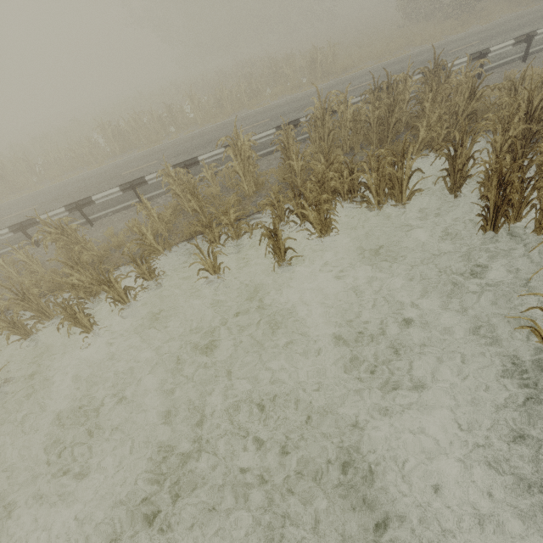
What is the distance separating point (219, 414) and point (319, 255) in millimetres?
4223

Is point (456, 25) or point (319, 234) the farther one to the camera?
point (456, 25)

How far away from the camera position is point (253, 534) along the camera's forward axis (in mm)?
3480

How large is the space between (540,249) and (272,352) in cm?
533

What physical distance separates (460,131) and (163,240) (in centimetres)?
919

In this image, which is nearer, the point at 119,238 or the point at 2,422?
the point at 2,422

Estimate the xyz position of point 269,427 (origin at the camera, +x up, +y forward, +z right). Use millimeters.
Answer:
(-2493, 4348, -34)

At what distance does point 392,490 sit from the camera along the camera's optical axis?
3.38 meters

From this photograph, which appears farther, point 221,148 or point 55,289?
point 221,148

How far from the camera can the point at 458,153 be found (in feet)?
19.1

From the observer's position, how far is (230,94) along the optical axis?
18.3 m

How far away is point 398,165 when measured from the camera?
6145 mm

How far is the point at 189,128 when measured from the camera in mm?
17750

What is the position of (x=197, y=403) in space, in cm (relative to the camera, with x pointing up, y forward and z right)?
(-240, 494, -135)

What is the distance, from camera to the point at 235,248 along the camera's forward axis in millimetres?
7949

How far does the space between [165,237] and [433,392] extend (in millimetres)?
6998

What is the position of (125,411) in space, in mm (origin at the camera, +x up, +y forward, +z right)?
(-2679, 5180, -2792)

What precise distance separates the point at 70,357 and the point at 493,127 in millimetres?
11198

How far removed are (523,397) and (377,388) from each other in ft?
5.88

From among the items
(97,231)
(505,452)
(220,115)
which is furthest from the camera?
(220,115)

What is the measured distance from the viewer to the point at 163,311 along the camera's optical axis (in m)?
6.93

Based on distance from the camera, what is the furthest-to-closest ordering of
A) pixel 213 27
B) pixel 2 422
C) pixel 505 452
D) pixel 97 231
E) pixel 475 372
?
1. pixel 213 27
2. pixel 97 231
3. pixel 2 422
4. pixel 475 372
5. pixel 505 452
